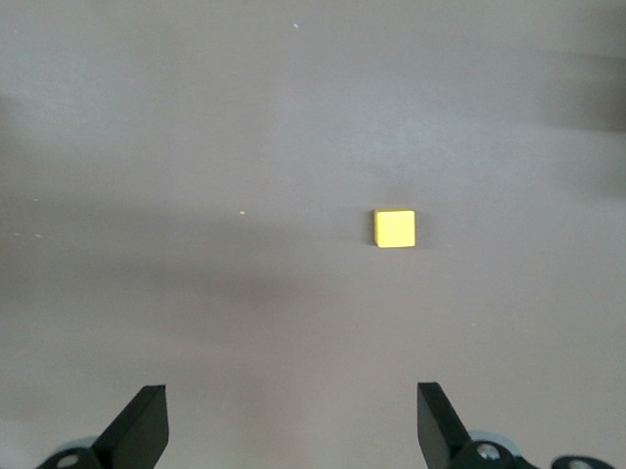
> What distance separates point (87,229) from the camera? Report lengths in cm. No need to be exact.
The camera is 64 cm from point (87,229).
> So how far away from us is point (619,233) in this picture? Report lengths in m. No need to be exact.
0.61 m.
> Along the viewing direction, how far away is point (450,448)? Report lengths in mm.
113 mm, roughly.
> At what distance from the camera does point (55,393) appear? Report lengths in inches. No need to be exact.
The camera is 27 in from point (55,393).
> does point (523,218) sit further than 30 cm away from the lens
yep
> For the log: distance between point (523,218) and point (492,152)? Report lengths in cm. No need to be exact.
I'd say 11 cm.
